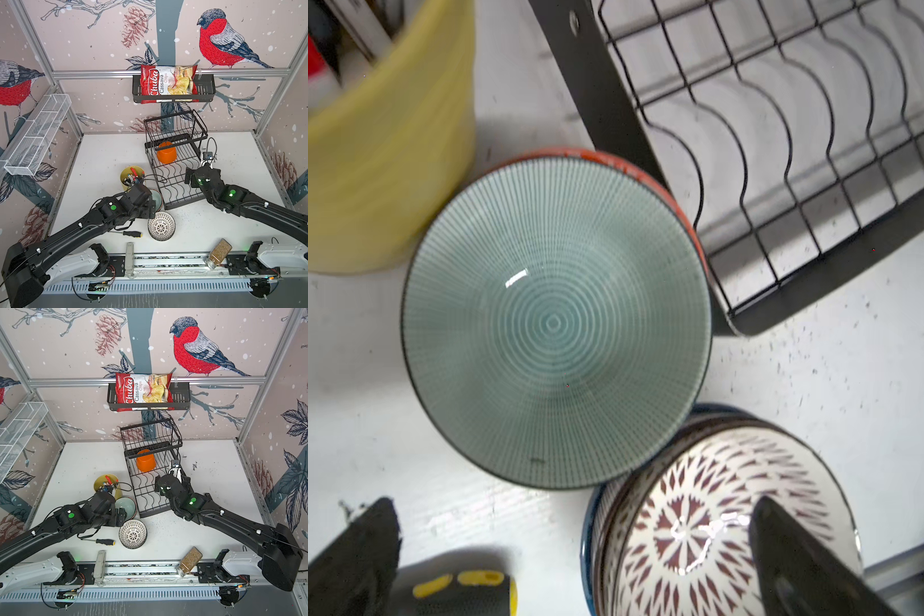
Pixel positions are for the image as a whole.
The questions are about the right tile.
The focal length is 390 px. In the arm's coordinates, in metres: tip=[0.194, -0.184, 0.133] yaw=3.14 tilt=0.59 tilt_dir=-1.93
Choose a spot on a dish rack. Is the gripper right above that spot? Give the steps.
Dish rack: at (618, 110)
Where the gripper would land: (537, 454)
Offset right in the picture ≈ 0.039 m
Offset up in the picture ≈ 0.136 m
Picture right, in the arm's axes = (cos(yaw), sin(yaw)) = (cos(3.14), sin(3.14)) = (-1.000, 0.002)
Picture up, in the arm's axes = (-sin(yaw), cos(yaw)) = (-0.002, -1.000)
Move = offset right · picture right + offset up · picture up = 0.039 · (-1.000, 0.002) + 0.136 · (-0.002, -1.000) = (-0.039, -0.136) m
Goal = tip + move = (0.194, -0.184) + (-0.039, -0.136) = (0.155, -0.320) m
Distance to move = √((-0.039)² + (-0.136)²) = 0.141 m
Lined up (within 0.02 m)? 0.141 ≥ 0.02, so no
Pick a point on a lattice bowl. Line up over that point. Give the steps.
Lattice bowl: at (709, 529)
Where the gripper would land: (537, 454)
Offset right in the picture ≈ 0.092 m
Offset up in the picture ≈ -0.051 m
Picture right, in the arm's axes = (cos(yaw), sin(yaw)) = (cos(3.14), sin(3.14)) = (-1.000, 0.002)
Picture up, in the arm's axes = (-sin(yaw), cos(yaw)) = (-0.002, -1.000)
Move = offset right · picture right + offset up · picture up = 0.092 · (-1.000, 0.002) + (-0.051) · (-0.002, -1.000) = (-0.092, 0.051) m
Goal = tip + move = (0.194, -0.184) + (-0.092, 0.051) = (0.102, -0.133) m
Distance to move = √((-0.092)² + 0.051²) = 0.105 m
Lined up to begin with (within 0.02 m)? 0.105 ≥ 0.02, so no
